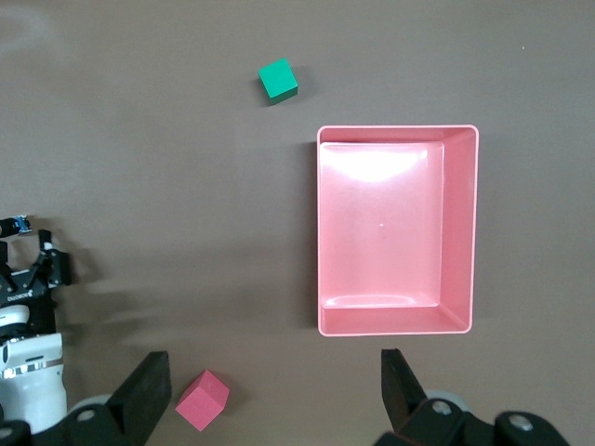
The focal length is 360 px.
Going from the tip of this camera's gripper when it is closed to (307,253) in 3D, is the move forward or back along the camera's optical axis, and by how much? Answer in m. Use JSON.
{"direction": "forward", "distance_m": 0.486}

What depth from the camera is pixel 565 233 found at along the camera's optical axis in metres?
0.650

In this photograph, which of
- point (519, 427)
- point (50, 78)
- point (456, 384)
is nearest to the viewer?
point (519, 427)

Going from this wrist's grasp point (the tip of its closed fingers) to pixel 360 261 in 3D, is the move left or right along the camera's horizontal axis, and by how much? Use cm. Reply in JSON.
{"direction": "right", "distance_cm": 12.0}

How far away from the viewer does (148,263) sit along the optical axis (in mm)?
649

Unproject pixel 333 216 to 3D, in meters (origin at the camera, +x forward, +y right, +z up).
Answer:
(0.642, 0.060, 0.015)

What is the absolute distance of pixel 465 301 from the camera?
1.903 ft

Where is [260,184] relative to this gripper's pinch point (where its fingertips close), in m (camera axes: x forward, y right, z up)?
(0.473, -0.058, 0.131)

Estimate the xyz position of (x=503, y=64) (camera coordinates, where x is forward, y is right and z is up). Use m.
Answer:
(0.618, 0.354, 0.278)

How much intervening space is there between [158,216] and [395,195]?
16.68 inches

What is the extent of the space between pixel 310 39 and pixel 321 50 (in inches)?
1.00

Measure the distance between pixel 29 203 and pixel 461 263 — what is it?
757 millimetres

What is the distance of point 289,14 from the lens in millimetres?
606

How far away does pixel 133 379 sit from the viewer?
12.5 centimetres

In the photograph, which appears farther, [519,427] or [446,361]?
[446,361]

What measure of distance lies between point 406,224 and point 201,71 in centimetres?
44.8

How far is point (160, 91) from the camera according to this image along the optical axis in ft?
2.027

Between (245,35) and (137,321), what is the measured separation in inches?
21.43

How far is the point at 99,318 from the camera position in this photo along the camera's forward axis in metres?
0.659

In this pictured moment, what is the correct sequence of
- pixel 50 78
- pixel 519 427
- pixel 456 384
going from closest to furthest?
pixel 519 427 → pixel 50 78 → pixel 456 384

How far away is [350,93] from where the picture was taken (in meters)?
0.622

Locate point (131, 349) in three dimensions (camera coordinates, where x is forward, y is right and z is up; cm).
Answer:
(66.6, -31.4, -23.4)

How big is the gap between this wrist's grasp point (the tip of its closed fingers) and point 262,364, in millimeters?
550

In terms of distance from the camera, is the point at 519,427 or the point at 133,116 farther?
the point at 133,116

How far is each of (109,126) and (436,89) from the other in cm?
57.4

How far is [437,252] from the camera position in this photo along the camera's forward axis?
0.650 metres

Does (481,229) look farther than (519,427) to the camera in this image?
Yes
